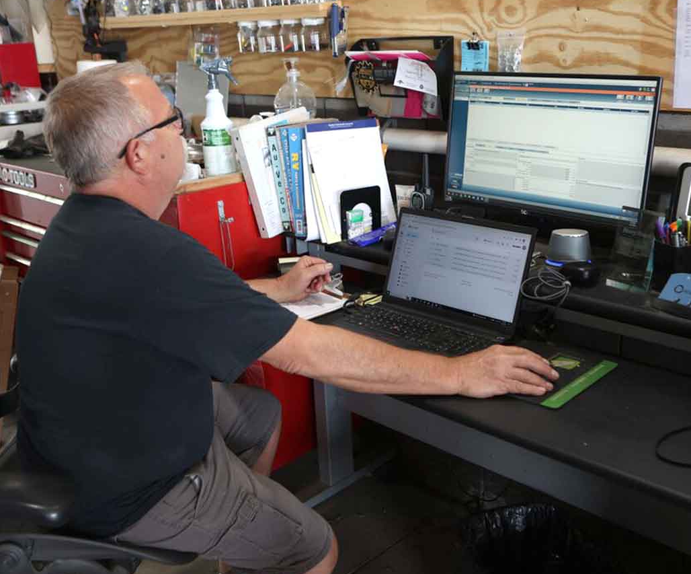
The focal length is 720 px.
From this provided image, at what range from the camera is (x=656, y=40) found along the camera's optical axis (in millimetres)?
1681

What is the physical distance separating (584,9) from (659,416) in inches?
40.9

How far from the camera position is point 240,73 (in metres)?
2.75

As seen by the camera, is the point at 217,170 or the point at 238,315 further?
the point at 217,170

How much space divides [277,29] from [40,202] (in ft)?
3.43

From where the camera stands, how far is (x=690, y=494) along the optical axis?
3.48 feet

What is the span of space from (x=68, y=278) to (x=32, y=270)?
112 mm

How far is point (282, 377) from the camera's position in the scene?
7.02 ft

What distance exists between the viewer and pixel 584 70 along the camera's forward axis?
182 cm

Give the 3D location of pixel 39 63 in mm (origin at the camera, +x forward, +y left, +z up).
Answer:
(3518, 1492, 1090)

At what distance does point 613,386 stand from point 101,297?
0.97 m

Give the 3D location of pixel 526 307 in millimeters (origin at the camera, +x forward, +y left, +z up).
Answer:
(1581, -397, -46)

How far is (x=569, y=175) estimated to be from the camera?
171cm

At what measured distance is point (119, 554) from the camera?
4.17 feet

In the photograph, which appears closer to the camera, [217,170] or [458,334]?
[458,334]

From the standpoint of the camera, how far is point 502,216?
196cm

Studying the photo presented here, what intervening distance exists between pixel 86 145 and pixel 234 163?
2.83 feet

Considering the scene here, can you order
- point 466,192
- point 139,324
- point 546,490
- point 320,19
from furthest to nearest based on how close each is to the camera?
point 320,19 → point 466,192 → point 546,490 → point 139,324

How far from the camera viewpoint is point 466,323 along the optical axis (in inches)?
65.1

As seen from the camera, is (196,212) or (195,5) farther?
(195,5)

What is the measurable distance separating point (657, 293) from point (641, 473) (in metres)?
0.50

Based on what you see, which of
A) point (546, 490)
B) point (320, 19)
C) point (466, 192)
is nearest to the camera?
point (546, 490)

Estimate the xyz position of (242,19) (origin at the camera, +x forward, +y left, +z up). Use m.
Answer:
(2.47, 0.35, 0.91)
